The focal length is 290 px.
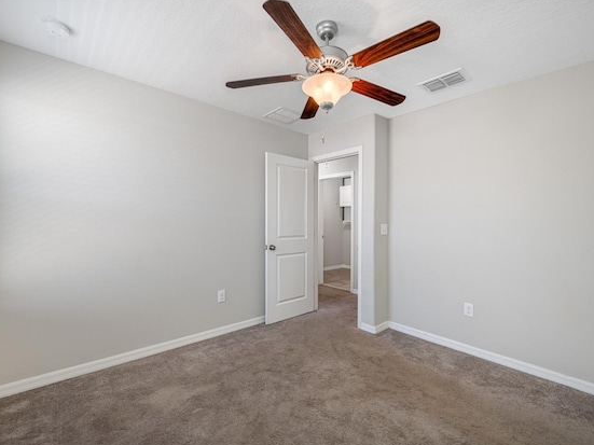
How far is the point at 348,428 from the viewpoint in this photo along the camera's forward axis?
1.78 m

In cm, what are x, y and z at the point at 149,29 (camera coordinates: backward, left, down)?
(-194, 96, -126)

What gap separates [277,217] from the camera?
365cm

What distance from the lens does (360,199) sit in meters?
3.42

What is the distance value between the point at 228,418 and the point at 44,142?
2.39 meters

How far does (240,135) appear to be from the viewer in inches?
134

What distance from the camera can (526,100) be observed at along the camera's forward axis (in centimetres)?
246

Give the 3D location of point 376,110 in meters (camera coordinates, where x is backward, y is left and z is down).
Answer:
(-3.21, -0.88, -1.23)

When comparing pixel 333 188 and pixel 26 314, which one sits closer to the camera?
pixel 26 314

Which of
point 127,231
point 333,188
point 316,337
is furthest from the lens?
point 333,188

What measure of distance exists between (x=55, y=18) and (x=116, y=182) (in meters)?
1.17

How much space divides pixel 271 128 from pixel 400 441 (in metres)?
3.29

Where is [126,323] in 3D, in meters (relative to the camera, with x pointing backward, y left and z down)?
(-2.63, 1.50, 0.90)

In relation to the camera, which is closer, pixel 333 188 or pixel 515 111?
pixel 515 111

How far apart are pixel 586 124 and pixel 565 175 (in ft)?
1.27

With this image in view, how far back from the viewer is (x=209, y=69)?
2420mm

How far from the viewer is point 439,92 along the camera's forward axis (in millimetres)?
2735

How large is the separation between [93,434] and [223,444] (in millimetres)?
785

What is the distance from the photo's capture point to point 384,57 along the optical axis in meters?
1.62

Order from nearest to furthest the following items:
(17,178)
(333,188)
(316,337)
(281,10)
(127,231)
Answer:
(281,10)
(17,178)
(127,231)
(316,337)
(333,188)

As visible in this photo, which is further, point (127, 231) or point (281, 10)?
point (127, 231)

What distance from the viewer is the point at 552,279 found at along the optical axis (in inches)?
92.0

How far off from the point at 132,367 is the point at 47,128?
2022 millimetres
